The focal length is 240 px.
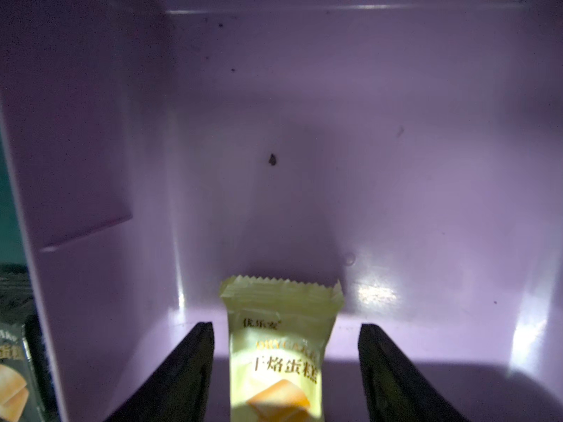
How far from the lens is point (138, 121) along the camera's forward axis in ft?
0.343

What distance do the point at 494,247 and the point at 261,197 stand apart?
0.108 m

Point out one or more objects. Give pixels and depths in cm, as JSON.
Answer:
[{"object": "pale yellow cookie packet", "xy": [278, 350], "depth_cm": 10.1}, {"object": "drawer", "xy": [428, 182], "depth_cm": 10.2}]

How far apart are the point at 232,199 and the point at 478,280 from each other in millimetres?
120

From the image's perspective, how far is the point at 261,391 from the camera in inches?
3.93

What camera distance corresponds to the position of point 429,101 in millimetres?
96

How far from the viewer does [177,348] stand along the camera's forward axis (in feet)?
0.265

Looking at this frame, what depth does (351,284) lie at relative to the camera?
11.4 cm

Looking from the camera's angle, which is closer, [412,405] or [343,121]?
[412,405]

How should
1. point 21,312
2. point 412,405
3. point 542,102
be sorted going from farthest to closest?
point 21,312, point 542,102, point 412,405

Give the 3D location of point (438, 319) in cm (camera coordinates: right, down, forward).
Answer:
(7.6, 4.9, 11.3)

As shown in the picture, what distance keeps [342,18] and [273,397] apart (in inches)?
5.79

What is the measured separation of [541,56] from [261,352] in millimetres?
159

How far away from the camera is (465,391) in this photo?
11.9 centimetres

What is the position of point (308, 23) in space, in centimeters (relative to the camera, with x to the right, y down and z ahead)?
(1.1, -7.1, 9.4)

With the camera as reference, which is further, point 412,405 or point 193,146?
point 193,146

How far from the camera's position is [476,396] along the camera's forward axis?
119 millimetres

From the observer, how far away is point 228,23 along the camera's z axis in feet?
0.317
